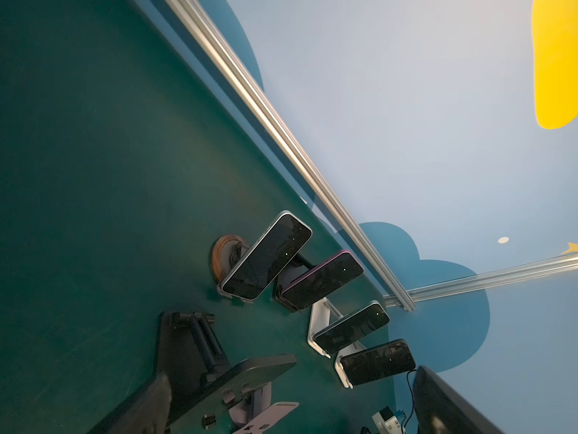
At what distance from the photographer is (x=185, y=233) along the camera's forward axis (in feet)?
1.111

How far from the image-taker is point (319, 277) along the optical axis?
41.0 centimetres

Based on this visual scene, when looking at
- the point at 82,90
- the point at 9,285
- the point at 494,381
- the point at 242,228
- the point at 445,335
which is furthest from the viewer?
the point at 445,335

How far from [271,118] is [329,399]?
51.9 centimetres

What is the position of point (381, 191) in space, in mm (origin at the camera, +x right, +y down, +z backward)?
(231, -58, -601)

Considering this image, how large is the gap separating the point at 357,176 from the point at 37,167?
20.96 inches

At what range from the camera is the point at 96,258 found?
25.1 cm

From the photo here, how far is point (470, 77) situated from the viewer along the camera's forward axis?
1.371ft

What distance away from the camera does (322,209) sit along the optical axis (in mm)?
645

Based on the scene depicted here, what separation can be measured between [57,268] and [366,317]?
432 millimetres

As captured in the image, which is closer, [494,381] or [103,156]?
[103,156]

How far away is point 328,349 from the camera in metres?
0.476

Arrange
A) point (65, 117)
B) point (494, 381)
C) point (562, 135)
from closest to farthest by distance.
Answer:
point (65, 117) → point (562, 135) → point (494, 381)

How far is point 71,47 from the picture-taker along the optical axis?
304mm

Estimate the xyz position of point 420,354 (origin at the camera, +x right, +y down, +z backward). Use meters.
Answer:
(0.428, 0.420, -0.762)

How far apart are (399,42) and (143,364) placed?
21.44 inches

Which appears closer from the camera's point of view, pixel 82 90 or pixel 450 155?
pixel 82 90

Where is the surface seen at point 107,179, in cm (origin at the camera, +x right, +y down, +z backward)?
(-20.8, -4.0, -28.5)

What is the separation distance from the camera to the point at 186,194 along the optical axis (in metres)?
0.361

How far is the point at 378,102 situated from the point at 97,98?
1.436ft

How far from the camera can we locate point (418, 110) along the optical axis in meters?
0.465

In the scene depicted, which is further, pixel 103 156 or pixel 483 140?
pixel 483 140

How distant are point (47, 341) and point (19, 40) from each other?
0.286 m
